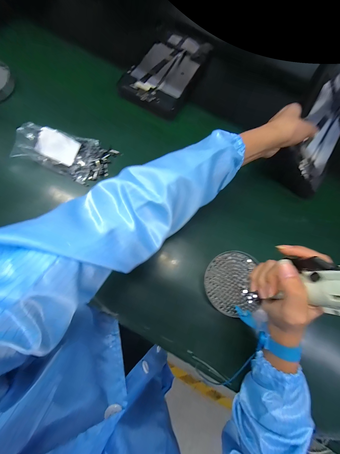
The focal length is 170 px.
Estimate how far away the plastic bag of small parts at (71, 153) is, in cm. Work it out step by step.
Edge pixels: (15, 133), (108, 169)
Real size ≈ 20.4 cm
Apparent size = sqrt((108 - 15)^2 + (169 - 133)^2) = 100 px
Depth = focal length * real size / apparent size = 170 * 20.4 / 100 = 34.7 cm
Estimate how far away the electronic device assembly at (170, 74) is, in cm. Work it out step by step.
Edge pixels: (187, 35), (143, 107)
Real size ≈ 21.4 cm
Apparent size = sqrt((187 - 143)^2 + (107 - 35)^2) = 84 px
Depth = focal length * real size / apparent size = 170 * 21.4 / 84 = 43.3 cm
